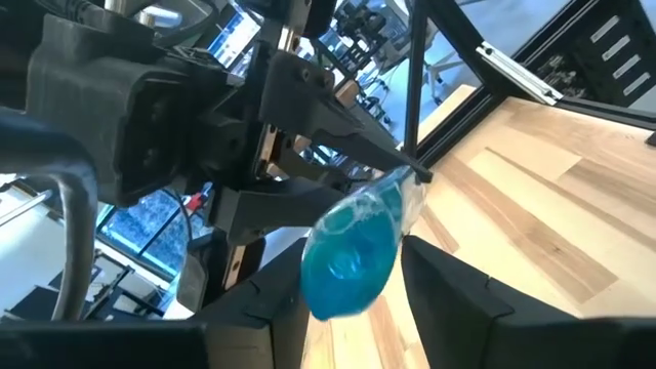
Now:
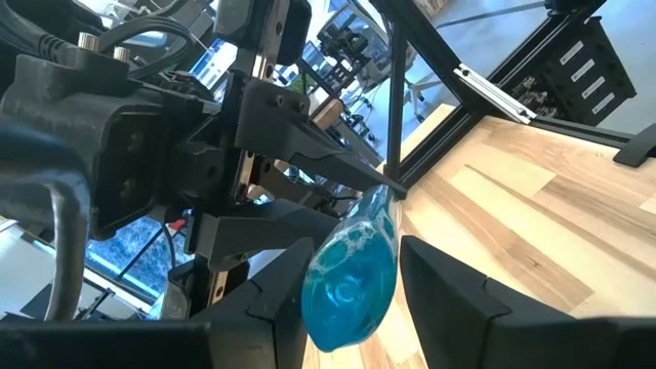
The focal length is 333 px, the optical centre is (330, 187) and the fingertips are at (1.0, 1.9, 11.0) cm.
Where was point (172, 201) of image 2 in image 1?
[193, 173]
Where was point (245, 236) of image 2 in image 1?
[264, 211]
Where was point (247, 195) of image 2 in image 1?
[267, 171]
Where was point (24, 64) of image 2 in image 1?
[50, 24]
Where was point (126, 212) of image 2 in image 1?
[149, 180]
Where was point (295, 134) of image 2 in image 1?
[319, 110]
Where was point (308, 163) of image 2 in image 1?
[330, 140]
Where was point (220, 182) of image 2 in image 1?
[242, 156]
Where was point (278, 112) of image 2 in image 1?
[303, 86]
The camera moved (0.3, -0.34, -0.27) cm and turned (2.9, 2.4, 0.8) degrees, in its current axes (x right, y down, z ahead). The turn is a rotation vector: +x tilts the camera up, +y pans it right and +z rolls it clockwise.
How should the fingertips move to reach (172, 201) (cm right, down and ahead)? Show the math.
Match in image 1: (193, 173)
Lens distortion: small
With the camera's turn undone = (193, 173) rotated by (-2.9, -2.4, -0.8) degrees = (176, 192)
Disparity in y = 192 - 201 = -9 px, too small to triangulate
Depth ≈ 15.0 cm
Right of the camera = (x - centre x) · depth / focal length = (172 - 330) · 15.0 / 333 = -7.1 cm
Down from the camera = (y - centre y) · depth / focal length = (201 - 187) · 15.0 / 333 = 0.6 cm
From the fingertips = (right, down, depth) - fingertips = (-7.1, 0.6, 15.0) - (1.0, 1.9, 11.0) = (-8.1, -1.3, 4.0) cm
Between the fingers? no
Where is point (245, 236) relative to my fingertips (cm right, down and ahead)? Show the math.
Match in image 1: (264, 211)
Lens distortion: small
With the camera's turn undone = (264, 211) rotated by (-2.9, -2.4, -0.8) degrees = (249, 229)
Disparity in y = 229 - 236 = -7 px, too small to triangulate
Depth ≈ 15.2 cm
Right of the camera = (x - centre x) · depth / focal length = (245 - 330) · 15.2 / 333 = -3.9 cm
Down from the camera = (y - centre y) · depth / focal length = (236 - 187) · 15.2 / 333 = 2.2 cm
From the fingertips = (right, down, depth) - fingertips = (-3.9, 2.2, 15.2) - (1.0, 1.9, 11.0) = (-4.9, 0.3, 4.2) cm
Between the fingers? no
